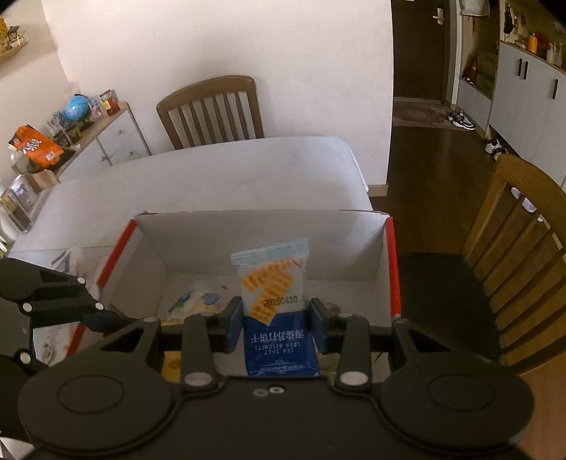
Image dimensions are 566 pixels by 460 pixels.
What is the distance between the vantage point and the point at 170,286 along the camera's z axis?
13.13 inches

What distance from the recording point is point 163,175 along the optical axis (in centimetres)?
53.4

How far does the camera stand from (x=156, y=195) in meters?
0.488

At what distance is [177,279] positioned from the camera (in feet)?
1.113

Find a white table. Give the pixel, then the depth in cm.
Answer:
(247, 166), 49.1 cm

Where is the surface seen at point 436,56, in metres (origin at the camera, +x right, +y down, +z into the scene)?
(1.627, -1.902, 1.812)

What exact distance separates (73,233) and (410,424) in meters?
0.670

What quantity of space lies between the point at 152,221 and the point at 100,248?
252 mm

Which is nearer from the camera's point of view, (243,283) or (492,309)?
(243,283)

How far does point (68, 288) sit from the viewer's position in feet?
0.476

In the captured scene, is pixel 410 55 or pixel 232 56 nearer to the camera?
pixel 232 56

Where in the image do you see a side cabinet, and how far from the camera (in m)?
(105, 141), 0.962 m

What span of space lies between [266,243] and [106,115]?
137.2 cm

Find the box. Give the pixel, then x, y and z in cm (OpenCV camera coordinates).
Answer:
(258, 226), at (-1.9, -1.5, 25.4)

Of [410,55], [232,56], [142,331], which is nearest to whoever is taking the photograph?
[142,331]

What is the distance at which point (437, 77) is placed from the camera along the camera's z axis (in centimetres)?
199.4

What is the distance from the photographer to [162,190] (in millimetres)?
496

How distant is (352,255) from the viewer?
0.862 ft

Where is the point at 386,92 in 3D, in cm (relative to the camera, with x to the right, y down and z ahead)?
(49.0, -67.4, 96.9)

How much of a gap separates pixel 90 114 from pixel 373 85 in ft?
4.784
